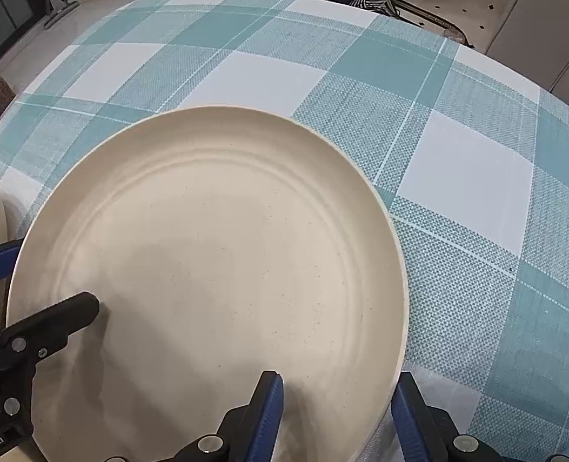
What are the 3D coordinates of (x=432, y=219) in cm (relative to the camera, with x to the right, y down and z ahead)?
(7.4, -0.8, 15.7)

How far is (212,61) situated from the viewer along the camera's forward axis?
0.22 m

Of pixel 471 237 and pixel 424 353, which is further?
pixel 471 237

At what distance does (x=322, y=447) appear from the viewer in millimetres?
106

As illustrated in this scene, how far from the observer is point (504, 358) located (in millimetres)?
124

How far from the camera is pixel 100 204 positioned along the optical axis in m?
0.17

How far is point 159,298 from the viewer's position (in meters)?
0.15

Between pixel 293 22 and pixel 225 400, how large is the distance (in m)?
0.28

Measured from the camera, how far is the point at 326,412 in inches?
4.53

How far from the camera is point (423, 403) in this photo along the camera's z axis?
82 mm

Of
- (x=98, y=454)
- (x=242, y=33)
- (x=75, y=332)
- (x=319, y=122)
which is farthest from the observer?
(x=242, y=33)

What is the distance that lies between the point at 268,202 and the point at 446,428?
0.406ft

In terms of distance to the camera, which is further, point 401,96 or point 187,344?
point 401,96

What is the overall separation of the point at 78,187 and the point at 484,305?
8.78 inches

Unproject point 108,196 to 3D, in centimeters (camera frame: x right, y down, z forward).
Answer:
(-10.1, -2.4, 17.2)

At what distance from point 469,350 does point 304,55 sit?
217mm

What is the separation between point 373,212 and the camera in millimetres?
136

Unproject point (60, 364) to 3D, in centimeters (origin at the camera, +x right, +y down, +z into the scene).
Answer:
(-12.5, 6.2, 13.9)

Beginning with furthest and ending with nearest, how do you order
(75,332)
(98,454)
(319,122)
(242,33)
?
(242,33), (319,122), (75,332), (98,454)

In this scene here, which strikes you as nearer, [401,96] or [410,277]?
[410,277]

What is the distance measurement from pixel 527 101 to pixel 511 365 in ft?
0.66

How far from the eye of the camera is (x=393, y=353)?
110 millimetres

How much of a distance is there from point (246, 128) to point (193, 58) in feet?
0.40
